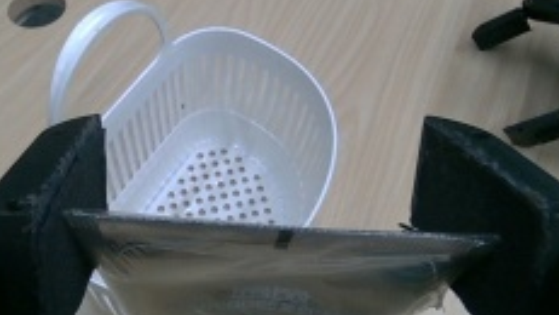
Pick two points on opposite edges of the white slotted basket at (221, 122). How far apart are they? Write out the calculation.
Actual size ≈ 14.1 cm
Opposite edges: (52, 98), (334, 127)
Size in the image = √((334 - 52)² + (127 - 98)²) = 283 px
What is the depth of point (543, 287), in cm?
6.7
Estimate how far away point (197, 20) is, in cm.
45.2
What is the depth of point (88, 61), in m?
0.42
